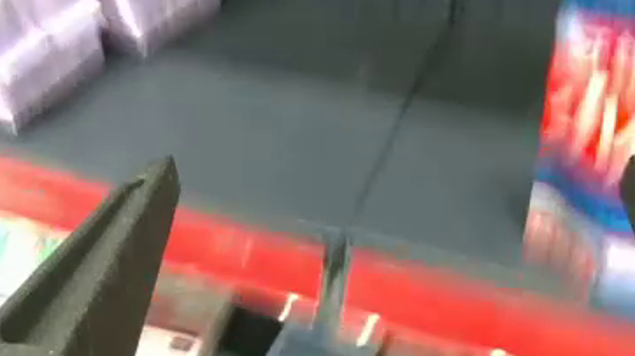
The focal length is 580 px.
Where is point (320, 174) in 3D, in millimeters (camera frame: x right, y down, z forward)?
(2, -2, 351)

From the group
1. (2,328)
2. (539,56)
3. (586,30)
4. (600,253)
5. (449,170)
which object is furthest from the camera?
(539,56)

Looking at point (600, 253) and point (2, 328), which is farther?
point (600, 253)

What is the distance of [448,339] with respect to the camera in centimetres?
29.8

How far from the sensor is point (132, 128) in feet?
1.30

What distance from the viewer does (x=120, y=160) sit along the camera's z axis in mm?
373

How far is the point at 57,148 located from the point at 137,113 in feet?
0.18

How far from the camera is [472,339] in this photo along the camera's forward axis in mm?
294

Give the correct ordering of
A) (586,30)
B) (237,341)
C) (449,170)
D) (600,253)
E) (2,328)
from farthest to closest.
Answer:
(237,341)
(449,170)
(600,253)
(586,30)
(2,328)

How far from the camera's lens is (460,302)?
11.35 inches

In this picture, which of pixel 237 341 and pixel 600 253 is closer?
pixel 600 253

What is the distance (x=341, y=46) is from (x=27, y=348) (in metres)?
0.41

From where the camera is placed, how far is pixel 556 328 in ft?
0.90

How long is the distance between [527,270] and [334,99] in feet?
0.61

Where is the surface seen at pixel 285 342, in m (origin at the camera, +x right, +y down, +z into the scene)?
(-0.038, 0.197, 0.687)

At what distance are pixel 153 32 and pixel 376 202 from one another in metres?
0.25

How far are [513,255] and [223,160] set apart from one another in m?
0.18

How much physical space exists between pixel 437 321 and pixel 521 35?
27.5 cm

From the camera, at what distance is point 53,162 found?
37.7 centimetres

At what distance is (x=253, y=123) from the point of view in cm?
39.3

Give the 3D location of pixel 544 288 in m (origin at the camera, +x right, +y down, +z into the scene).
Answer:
(0.112, 0.055, 0.278)

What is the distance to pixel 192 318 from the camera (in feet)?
2.39

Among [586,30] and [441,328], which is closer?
[586,30]
